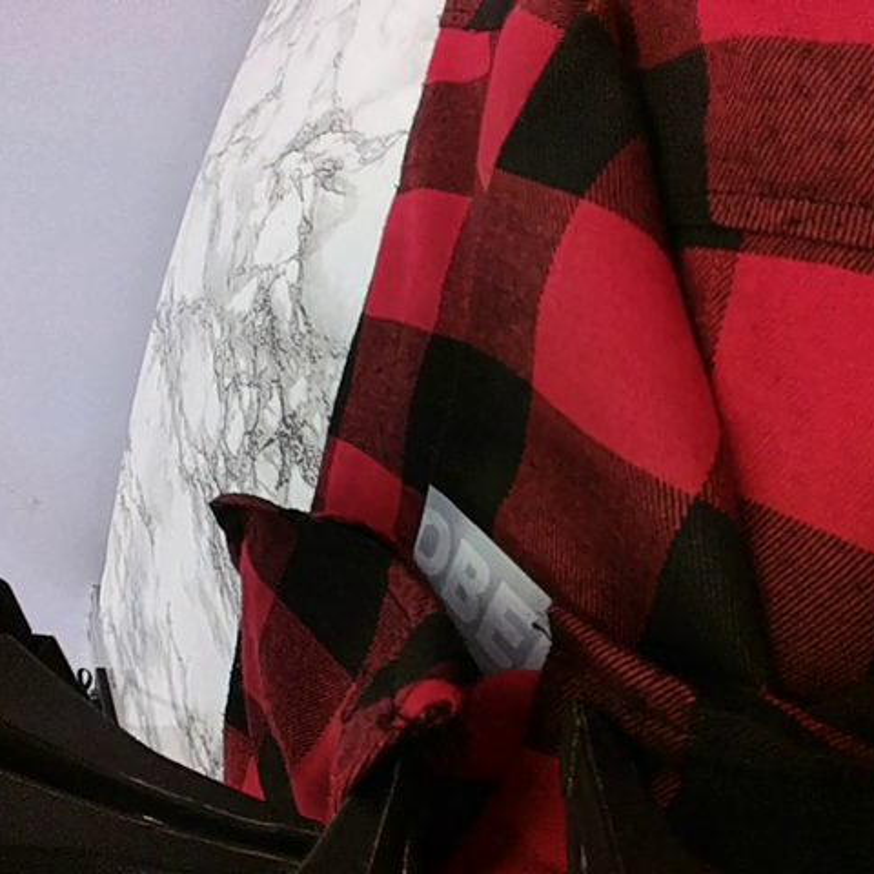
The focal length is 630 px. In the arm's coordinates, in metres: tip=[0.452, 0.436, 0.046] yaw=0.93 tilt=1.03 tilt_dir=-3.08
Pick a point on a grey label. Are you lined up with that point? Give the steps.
Grey label: at (497, 609)
Where the gripper would land if it went straight down: (525, 740)
Offset right in the image ≈ -0.012 m
Offset up in the image ≈ 0.024 m
Image right, in the arm's axes = (cos(yaw), sin(yaw)) = (cos(0.93), sin(0.93)) = (0.598, 0.802)
Image up, in the arm's axes = (-sin(yaw), cos(yaw)) = (-0.802, 0.598)
Move = offset right × image right + offset up × image up = -0.012 × (0.598, 0.802) + 0.024 × (-0.802, 0.598) = (-0.026, 0.005) m
Target = tip + move = (0.452, 0.436) + (-0.026, 0.005) = (0.426, 0.441) m
Length of the move = √((-0.026)² + 0.005²) = 0.026 m
Lined up (within 0.02 m)? 0.026 ≥ 0.02, so no
